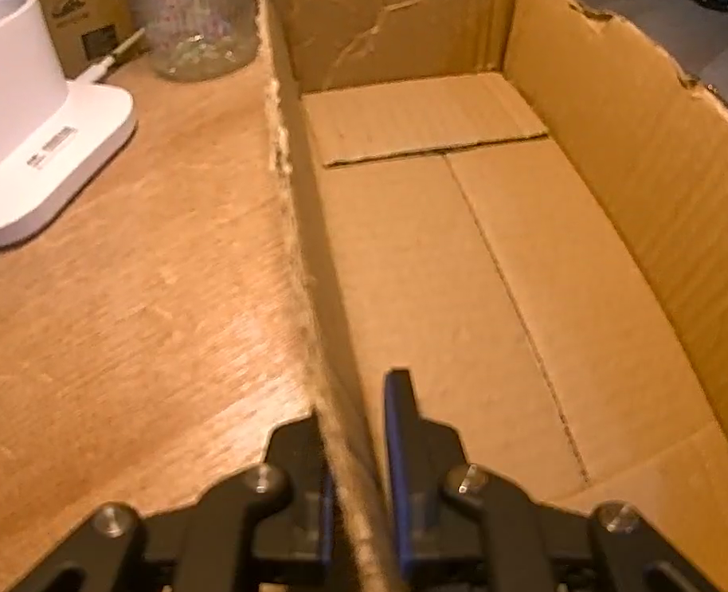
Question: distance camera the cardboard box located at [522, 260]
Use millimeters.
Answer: Somewhere near 164 millimetres.

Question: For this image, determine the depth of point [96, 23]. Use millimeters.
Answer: I'd estimate 215 millimetres.

